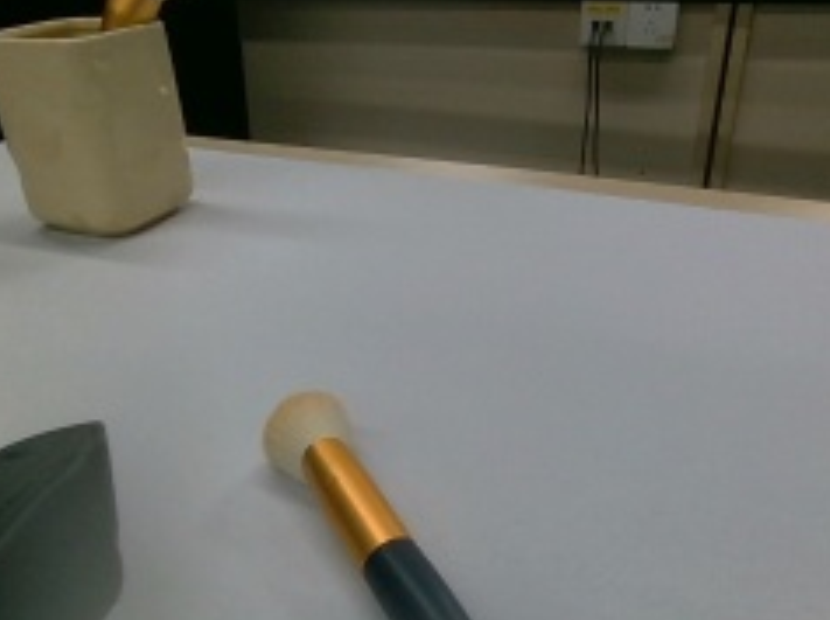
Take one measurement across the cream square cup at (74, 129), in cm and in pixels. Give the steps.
Physical size ≈ 9.6 cm
Edge pixels: (7, 143), (178, 108)
Size in the image = √((178 − 7)² + (143 − 108)²) = 175 px
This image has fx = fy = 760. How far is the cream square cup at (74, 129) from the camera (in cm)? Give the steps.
Distance = focal length × physical size / size in the image = 760 × 9.6 / 175 = 41.7 cm
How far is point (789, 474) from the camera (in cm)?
23.8
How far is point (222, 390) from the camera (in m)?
0.297
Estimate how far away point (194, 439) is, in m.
0.269
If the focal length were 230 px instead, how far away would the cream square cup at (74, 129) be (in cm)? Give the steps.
Distance = focal length × physical size / size in the image = 230 × 9.6 / 175 = 12.6 cm
